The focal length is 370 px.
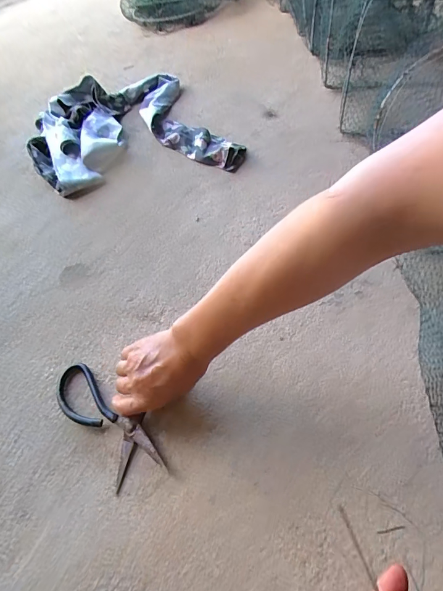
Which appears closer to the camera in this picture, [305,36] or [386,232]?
[386,232]

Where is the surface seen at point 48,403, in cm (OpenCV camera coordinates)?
(-21.7, 13.6, 46.1)

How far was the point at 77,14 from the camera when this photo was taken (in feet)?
3.483

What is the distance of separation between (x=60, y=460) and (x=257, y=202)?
1.546ft

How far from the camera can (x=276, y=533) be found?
36.9 centimetres

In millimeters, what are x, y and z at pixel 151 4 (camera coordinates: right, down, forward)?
(-187, -780, 982)

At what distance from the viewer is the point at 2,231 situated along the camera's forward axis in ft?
2.048

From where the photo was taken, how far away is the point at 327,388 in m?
0.446

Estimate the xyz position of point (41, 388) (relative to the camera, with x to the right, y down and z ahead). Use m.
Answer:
(-0.231, 0.120, 0.471)

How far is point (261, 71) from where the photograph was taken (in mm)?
851

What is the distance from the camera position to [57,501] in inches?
15.73

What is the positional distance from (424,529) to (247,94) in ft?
2.672

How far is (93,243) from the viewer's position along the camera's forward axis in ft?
1.974

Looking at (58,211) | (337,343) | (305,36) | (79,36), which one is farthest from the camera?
(79,36)

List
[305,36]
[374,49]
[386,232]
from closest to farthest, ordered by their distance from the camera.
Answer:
[386,232] < [374,49] < [305,36]

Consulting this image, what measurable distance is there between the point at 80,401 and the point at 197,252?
271 mm

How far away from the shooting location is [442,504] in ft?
1.216

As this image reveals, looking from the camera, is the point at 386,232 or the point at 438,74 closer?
the point at 386,232

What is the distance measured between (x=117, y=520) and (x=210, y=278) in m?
0.323

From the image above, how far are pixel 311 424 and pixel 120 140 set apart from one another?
0.627 meters

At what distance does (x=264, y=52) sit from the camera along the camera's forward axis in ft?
2.979

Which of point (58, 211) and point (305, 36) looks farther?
point (305, 36)

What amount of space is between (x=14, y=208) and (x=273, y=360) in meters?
0.529
